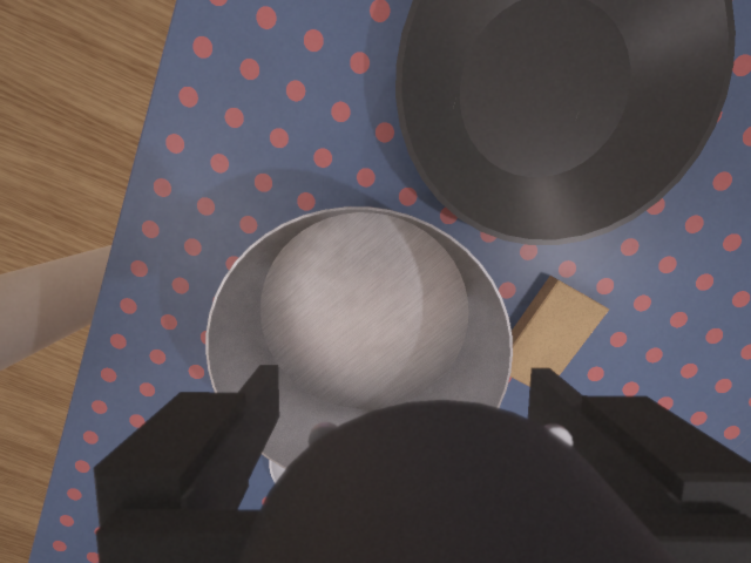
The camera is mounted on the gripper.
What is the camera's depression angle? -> 75 degrees.
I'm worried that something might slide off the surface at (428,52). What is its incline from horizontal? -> 37 degrees.
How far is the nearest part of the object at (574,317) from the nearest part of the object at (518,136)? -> 2.6 centimeters.
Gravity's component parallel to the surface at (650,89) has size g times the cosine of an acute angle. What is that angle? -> 63 degrees.
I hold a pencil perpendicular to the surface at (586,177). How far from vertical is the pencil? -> 27 degrees.
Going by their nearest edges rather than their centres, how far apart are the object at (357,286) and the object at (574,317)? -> 1.9 centimeters.
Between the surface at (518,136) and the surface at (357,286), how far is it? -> 12.0 centimeters.
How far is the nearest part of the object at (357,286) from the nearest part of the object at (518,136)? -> 1.2 centimeters.
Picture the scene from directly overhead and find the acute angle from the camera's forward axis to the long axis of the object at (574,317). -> 25 degrees.
